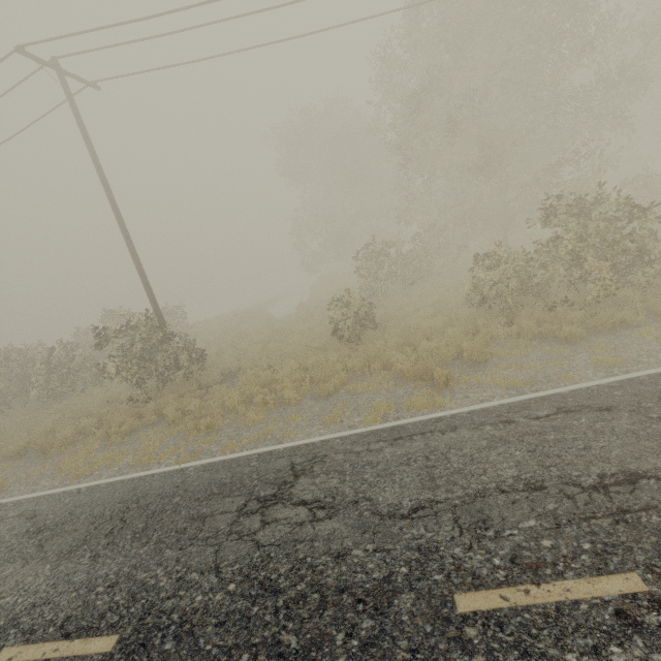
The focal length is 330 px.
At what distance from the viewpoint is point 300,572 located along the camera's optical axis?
4.23 metres

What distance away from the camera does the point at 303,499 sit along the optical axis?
5.48 meters

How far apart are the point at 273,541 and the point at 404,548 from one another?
6.27ft

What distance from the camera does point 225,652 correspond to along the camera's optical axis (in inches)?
141

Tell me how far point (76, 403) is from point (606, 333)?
64.2ft

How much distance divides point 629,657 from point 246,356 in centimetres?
1452

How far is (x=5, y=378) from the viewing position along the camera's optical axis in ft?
56.0

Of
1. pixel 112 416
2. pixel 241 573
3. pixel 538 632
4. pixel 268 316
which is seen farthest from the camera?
pixel 268 316

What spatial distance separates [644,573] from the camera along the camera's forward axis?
3.22 metres

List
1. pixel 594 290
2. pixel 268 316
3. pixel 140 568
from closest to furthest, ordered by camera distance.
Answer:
pixel 140 568
pixel 594 290
pixel 268 316

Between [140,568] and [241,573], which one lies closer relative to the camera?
[241,573]

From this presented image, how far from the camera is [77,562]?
18.1 feet

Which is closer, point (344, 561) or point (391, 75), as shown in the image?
point (344, 561)

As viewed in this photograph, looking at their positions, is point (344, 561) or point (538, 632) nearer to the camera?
point (538, 632)

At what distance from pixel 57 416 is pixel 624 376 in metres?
18.4

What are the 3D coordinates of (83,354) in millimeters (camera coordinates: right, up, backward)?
(-12887, -1265, -17219)

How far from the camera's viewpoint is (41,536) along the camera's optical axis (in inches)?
256

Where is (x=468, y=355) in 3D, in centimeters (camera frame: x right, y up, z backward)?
(372, -68, -891)

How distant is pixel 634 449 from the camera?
4.61 meters

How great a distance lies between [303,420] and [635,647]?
6.55 metres

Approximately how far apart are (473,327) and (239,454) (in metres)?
8.32

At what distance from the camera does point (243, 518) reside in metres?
5.42

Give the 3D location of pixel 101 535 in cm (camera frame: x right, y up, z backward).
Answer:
(-416, -373, -601)
